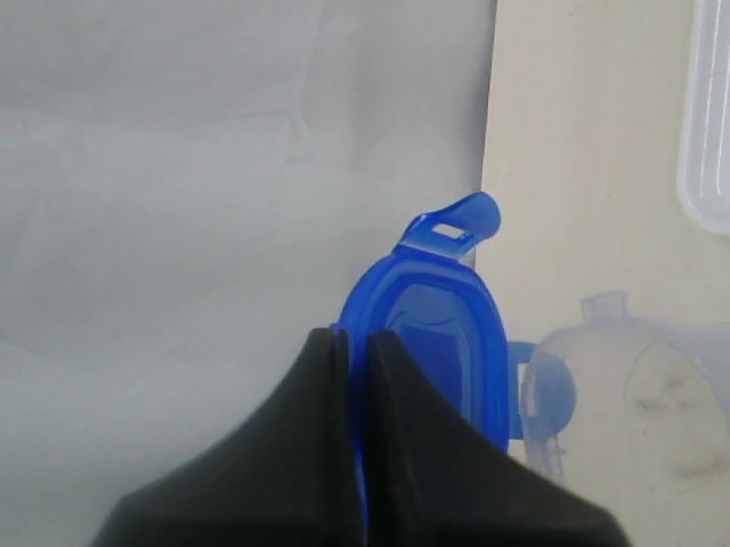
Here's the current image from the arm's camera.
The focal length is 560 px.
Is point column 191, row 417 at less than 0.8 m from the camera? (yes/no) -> yes
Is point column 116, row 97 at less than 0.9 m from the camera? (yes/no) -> yes
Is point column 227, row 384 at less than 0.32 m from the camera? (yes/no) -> no
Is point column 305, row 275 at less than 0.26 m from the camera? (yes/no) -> no
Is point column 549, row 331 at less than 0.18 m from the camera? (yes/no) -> no
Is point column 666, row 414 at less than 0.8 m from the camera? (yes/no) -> yes
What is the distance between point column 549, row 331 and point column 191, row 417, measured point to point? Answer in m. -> approximately 0.295 m
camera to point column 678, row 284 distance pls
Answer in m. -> approximately 0.323 m
